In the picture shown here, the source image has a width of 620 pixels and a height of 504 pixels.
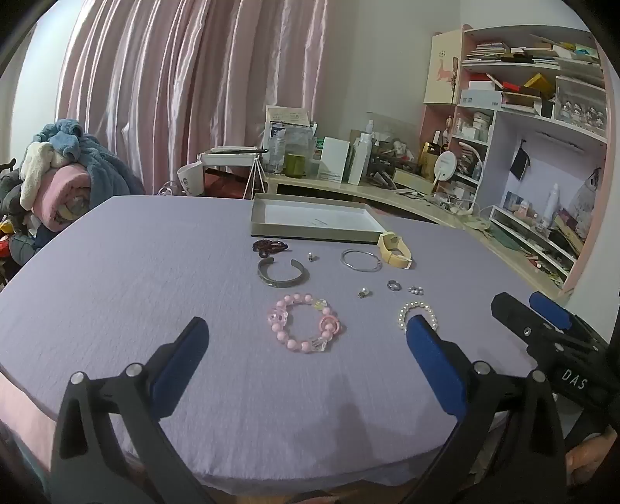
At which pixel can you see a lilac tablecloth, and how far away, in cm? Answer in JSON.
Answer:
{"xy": [136, 271], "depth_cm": 28.0}

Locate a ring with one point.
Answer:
(392, 285)

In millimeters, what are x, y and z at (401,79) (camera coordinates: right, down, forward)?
(553, -1043, 1063)

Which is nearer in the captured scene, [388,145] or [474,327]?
[474,327]

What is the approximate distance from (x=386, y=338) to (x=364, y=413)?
0.341 ft

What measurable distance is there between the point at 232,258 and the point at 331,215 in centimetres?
30.5

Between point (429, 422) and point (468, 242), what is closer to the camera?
point (429, 422)

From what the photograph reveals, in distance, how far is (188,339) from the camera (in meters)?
0.08

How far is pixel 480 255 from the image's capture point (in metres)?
0.54

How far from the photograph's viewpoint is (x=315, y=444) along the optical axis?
0.14 m

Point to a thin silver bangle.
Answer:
[361, 260]

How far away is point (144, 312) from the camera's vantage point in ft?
0.74

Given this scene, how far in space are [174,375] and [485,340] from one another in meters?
0.37

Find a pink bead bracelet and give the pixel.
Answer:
(304,328)

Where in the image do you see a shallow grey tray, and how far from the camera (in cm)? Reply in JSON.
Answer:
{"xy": [314, 219], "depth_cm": 53.7}

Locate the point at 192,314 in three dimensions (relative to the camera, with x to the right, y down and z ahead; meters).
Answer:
(-0.133, 0.069, 0.242)

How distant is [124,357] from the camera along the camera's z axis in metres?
0.17

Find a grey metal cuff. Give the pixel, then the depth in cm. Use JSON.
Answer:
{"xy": [283, 273], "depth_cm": 34.1}

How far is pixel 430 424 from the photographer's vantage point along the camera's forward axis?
15.8 cm

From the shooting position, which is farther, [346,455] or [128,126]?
[128,126]

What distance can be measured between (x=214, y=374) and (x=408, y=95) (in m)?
1.57

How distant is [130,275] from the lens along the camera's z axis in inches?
10.66

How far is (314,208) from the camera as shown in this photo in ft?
1.97
